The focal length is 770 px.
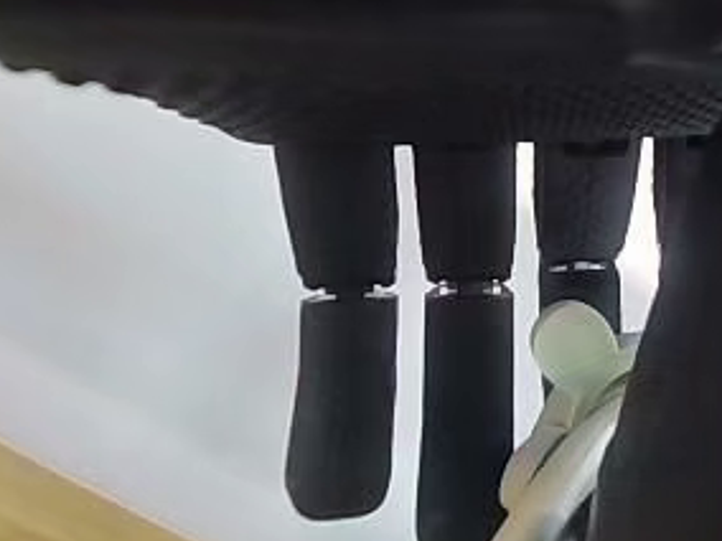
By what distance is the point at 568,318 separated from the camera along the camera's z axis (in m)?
0.13

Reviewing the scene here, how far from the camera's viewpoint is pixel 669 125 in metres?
0.08

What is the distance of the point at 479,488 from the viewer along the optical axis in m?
0.14

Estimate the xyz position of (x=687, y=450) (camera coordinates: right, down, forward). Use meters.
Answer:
(0.025, 0.014, 0.057)

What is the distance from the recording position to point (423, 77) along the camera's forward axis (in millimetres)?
66

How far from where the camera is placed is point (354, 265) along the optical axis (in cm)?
14.2

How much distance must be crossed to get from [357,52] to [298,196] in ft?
0.25

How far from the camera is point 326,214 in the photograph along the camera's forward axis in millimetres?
137

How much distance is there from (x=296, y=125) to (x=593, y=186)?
6.1 centimetres

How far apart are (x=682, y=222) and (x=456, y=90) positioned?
0.077ft

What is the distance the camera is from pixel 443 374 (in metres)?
0.15

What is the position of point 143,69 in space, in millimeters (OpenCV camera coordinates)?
(-17, -16, 68)

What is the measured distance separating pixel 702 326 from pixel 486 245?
0.289 feet

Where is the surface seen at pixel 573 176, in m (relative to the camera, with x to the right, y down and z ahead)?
(0.035, -0.016, 0.127)

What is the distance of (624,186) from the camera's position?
4.90 inches

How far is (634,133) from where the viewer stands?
7.8cm
